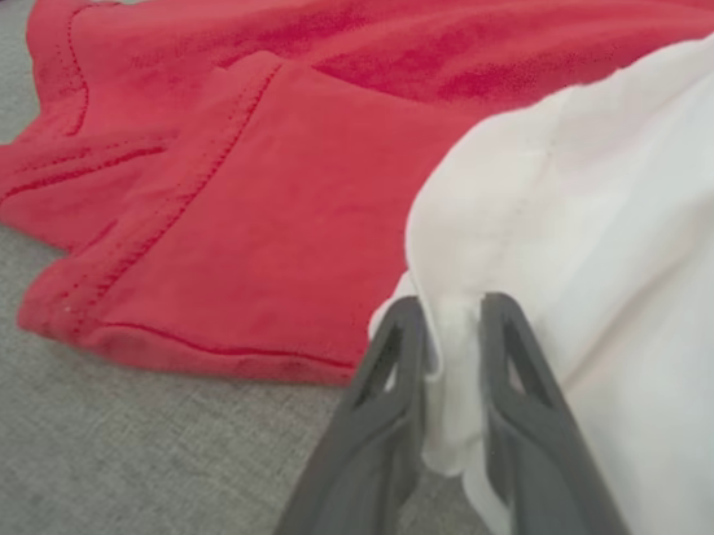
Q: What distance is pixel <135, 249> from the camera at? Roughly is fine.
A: 6 in
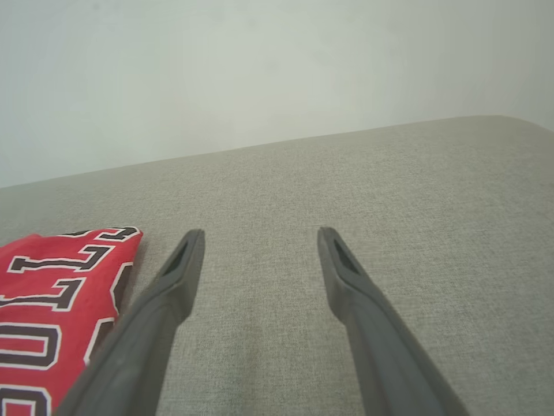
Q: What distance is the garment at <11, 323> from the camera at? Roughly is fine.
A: 6 in
